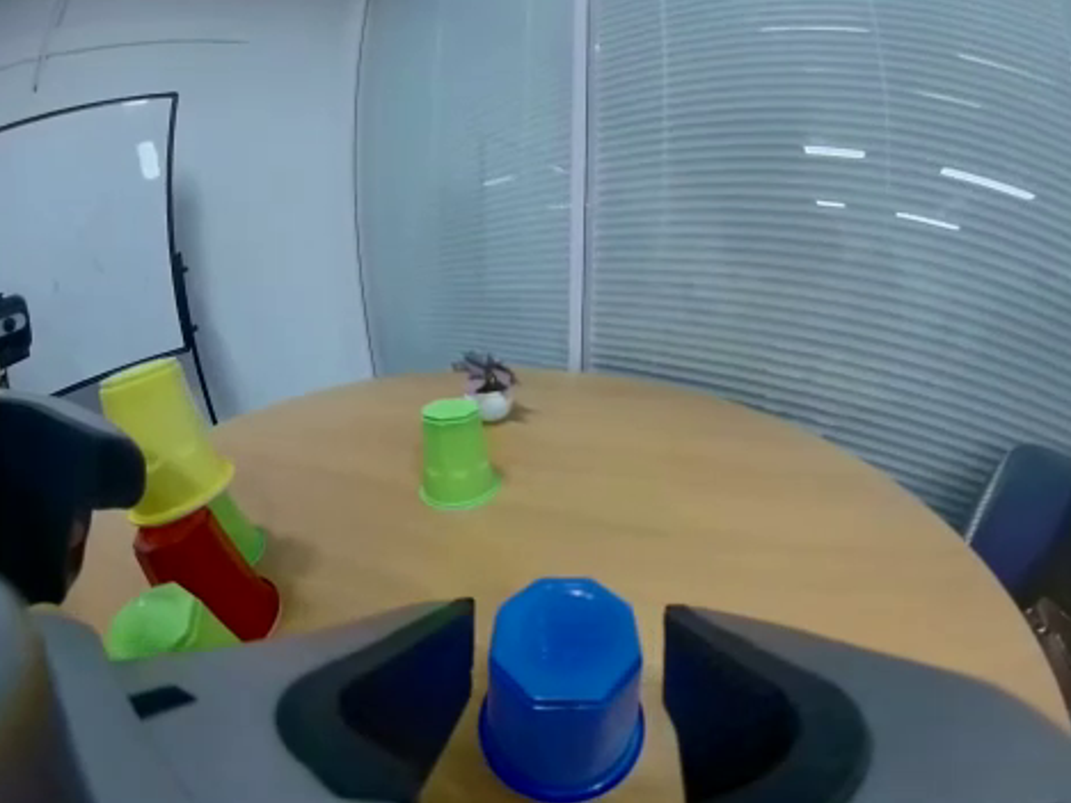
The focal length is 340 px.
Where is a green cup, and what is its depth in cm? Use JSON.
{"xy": [461, 479], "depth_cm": 27.9}
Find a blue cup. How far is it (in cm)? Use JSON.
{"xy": [564, 708], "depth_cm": 7.2}
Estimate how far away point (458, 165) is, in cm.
78.2
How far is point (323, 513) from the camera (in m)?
0.262
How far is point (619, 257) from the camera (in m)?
0.647
